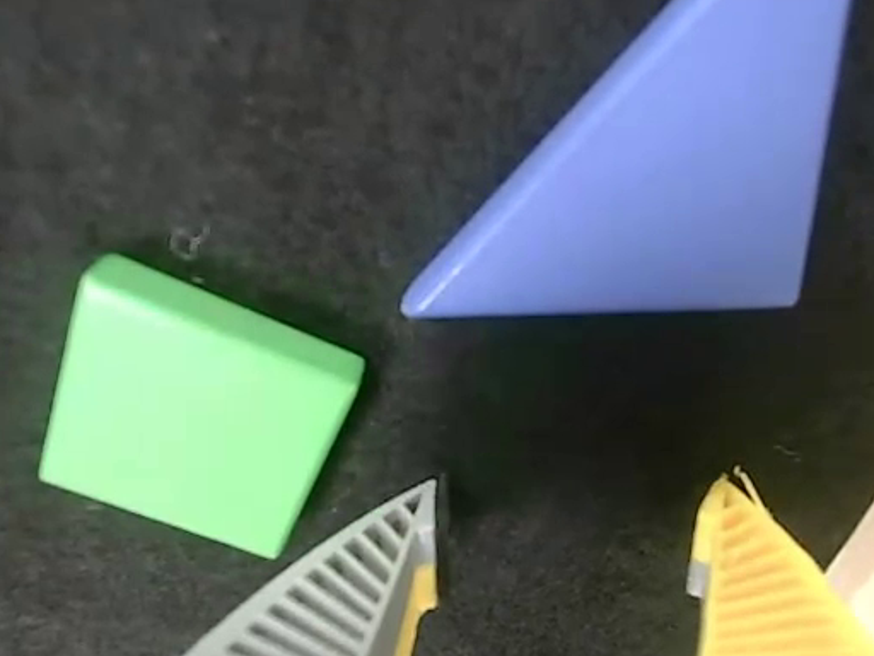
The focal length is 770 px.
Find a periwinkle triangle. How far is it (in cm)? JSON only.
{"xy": [671, 183], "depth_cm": 8.6}
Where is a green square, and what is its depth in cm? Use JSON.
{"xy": [202, 404], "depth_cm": 10.2}
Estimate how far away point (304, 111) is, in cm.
9.0
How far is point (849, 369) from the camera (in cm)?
10.7
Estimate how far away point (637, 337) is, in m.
0.10
